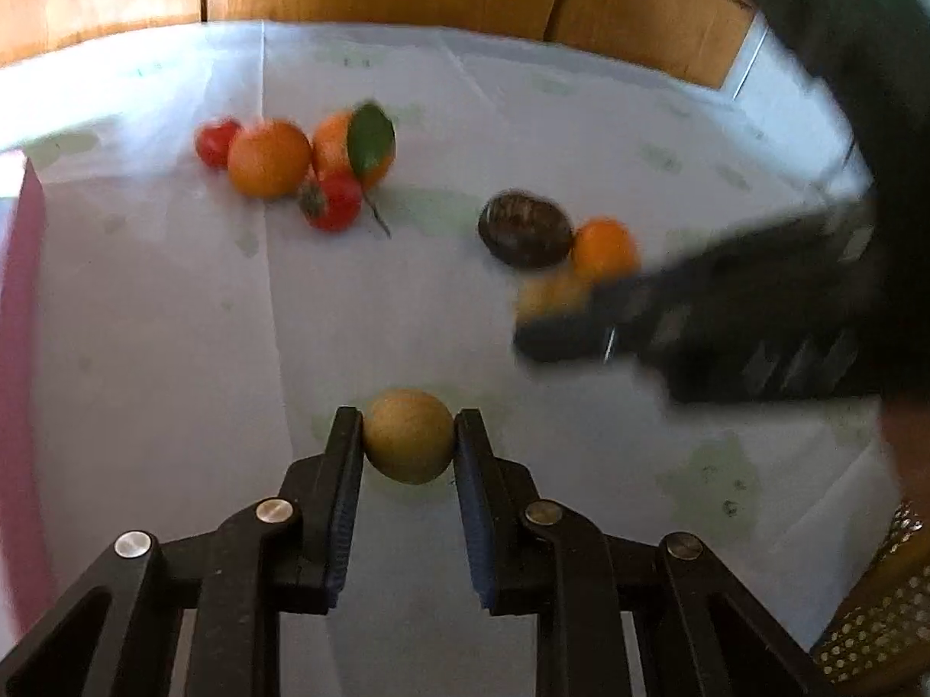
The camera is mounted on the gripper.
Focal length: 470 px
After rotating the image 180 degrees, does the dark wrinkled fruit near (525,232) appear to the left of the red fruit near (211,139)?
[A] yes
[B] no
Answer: [A] yes
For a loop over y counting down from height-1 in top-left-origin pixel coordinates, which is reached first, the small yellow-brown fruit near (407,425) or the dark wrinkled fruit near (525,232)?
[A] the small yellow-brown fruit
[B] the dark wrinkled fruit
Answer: [A] the small yellow-brown fruit
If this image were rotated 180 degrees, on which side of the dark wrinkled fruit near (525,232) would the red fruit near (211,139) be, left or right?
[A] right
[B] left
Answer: [A] right
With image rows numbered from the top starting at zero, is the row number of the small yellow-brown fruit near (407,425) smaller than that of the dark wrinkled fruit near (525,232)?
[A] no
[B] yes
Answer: [A] no
